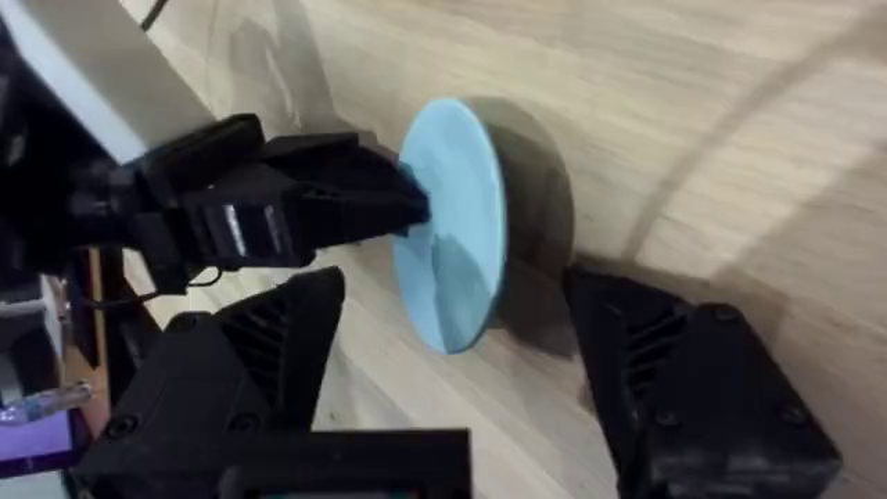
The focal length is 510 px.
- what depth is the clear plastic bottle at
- Estimated at 115.8 cm.
